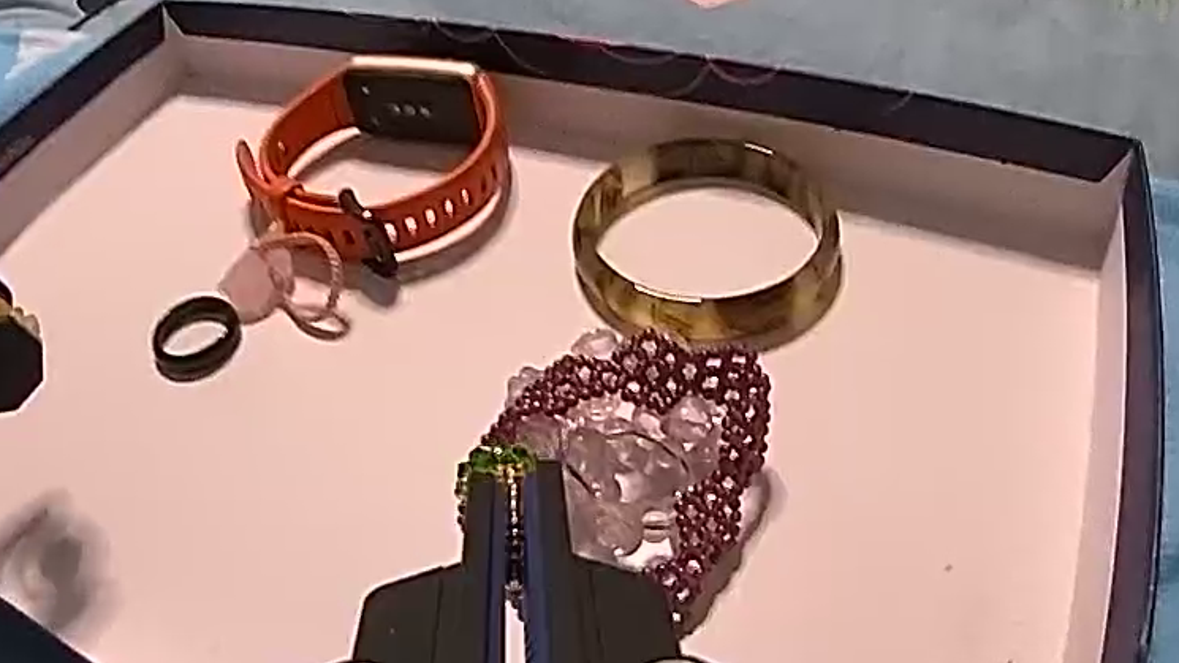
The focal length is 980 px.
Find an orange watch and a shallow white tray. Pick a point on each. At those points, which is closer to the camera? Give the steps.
Orange watch: at (380, 98), depth ≈ 26.7 cm
Shallow white tray: at (951, 554), depth ≈ 15.9 cm
Depths: 15.9 < 26.7
Closer to the camera: shallow white tray
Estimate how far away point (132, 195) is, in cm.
28.0
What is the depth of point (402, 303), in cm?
22.9
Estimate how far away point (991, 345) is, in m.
0.192
